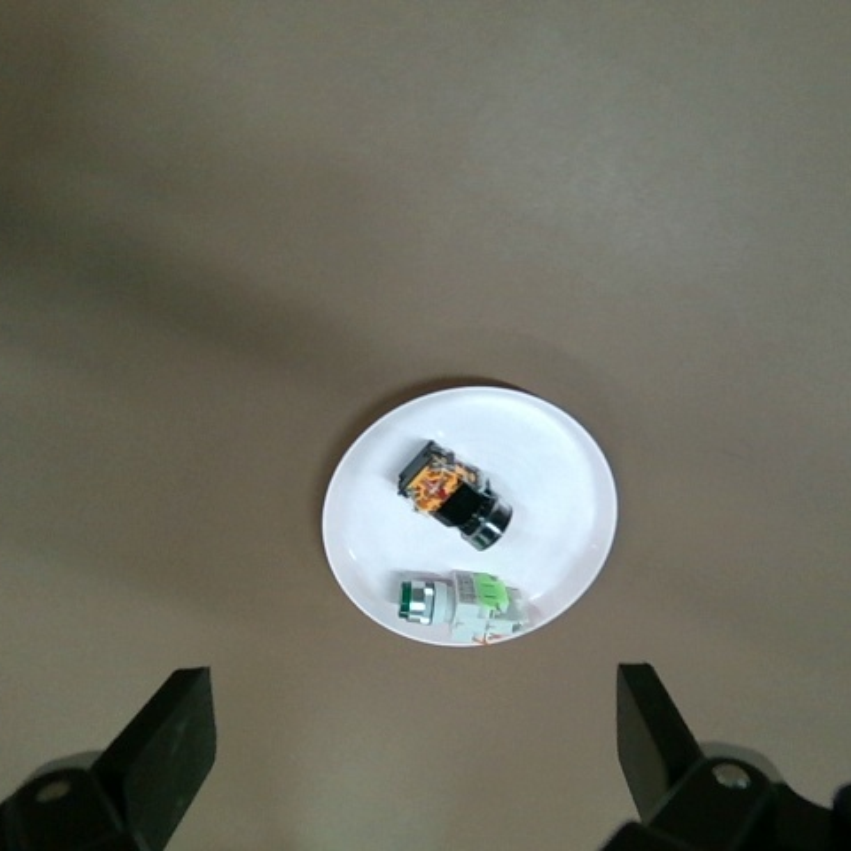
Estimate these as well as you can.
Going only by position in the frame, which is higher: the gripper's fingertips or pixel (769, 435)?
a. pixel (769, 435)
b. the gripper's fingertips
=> a
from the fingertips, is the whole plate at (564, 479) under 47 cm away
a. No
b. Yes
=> b
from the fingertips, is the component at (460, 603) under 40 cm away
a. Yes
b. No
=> a
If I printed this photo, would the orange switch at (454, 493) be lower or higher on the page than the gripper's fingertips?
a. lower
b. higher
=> b
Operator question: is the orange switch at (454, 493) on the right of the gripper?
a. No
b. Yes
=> b
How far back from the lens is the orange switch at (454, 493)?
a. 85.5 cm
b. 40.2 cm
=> b
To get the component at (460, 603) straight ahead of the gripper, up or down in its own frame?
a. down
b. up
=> a
